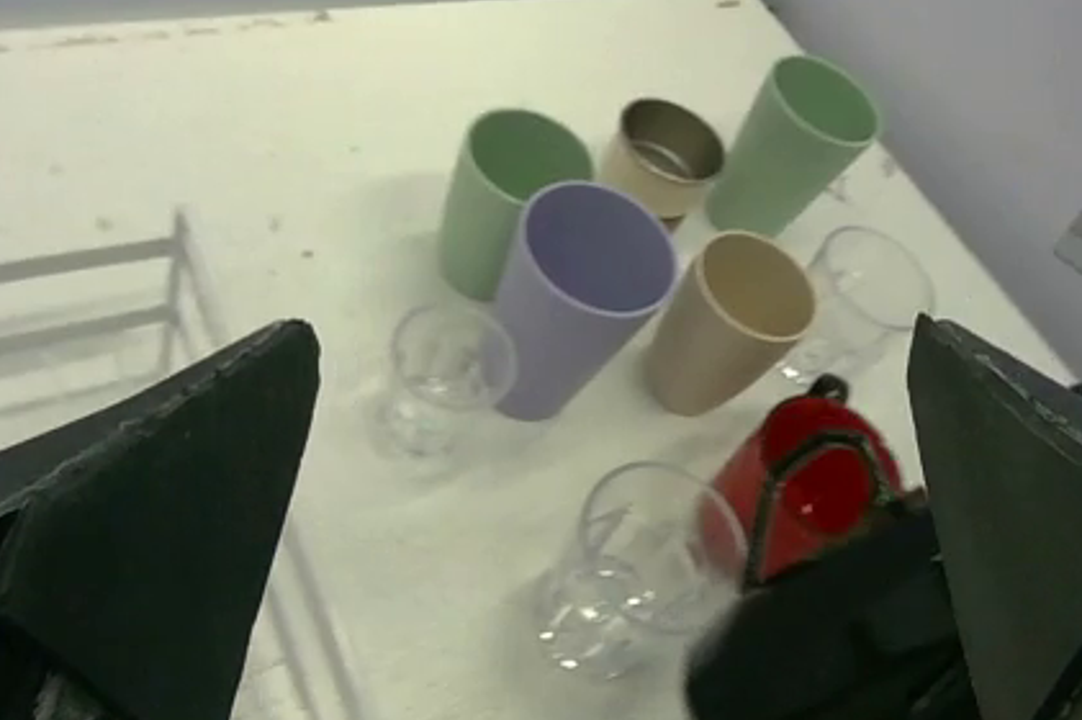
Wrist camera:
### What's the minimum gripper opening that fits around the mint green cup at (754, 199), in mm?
72 mm

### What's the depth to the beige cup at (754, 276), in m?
0.615 m

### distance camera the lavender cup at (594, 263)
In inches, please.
22.1 in

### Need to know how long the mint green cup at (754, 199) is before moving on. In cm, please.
14.1 cm

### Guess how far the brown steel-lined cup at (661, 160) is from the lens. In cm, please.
70.0 cm

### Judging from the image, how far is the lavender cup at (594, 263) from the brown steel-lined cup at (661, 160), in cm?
15.8 cm

